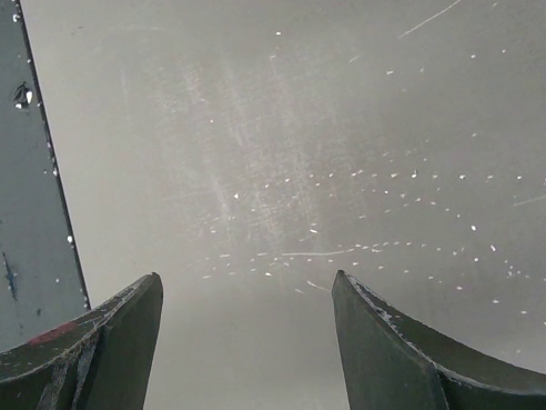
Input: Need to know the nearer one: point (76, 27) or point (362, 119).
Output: point (362, 119)
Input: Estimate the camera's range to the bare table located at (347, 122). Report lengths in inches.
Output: Roughly 11.1 in.
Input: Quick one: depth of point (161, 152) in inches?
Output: The depth is 12.2 in.
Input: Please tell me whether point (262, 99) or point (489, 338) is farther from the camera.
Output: The farther one is point (262, 99).
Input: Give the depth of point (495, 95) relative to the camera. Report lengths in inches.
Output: 10.3 in, roughly.
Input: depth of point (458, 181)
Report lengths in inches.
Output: 10.3 in.
